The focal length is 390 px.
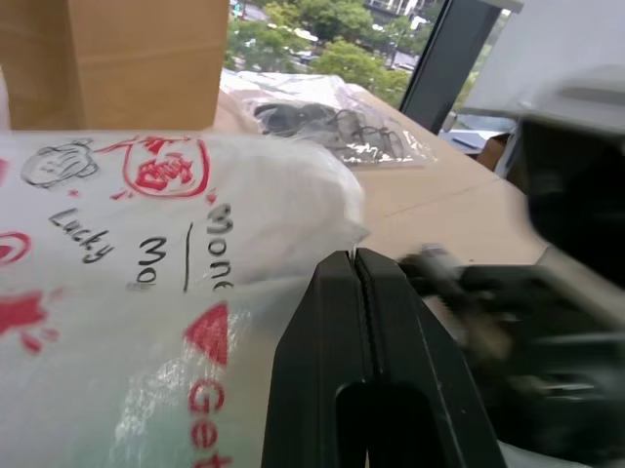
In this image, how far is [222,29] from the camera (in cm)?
31.8

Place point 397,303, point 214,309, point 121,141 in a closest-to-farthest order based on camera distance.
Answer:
1. point 397,303
2. point 214,309
3. point 121,141

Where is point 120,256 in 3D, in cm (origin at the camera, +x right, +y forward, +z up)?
(-5.2, 10.4, -0.6)

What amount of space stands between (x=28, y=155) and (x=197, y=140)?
0.055m

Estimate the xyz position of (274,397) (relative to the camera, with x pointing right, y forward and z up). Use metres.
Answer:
(-0.006, 0.060, -0.025)

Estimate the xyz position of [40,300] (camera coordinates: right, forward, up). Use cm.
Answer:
(-6.5, 9.1, -1.5)

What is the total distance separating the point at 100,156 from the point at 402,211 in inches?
11.82

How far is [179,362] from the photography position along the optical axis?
0.275 feet

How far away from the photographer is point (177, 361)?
84 millimetres

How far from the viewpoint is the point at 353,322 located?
66 mm

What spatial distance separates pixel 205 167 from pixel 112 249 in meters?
0.041

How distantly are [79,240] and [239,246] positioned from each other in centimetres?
4.4

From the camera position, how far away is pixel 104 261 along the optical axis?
102 mm

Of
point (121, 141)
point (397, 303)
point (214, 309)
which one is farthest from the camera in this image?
point (121, 141)

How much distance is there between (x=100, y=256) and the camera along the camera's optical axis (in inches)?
4.05

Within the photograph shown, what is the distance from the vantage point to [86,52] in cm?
27.5

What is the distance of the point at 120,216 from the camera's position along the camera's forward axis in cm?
11.3

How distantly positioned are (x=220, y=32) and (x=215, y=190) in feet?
0.825

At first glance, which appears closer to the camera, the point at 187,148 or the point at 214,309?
the point at 214,309

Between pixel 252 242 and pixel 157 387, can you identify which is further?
pixel 252 242

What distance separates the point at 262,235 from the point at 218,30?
26.7cm

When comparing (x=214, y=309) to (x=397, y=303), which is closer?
(x=397, y=303)

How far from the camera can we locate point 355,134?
1.496ft
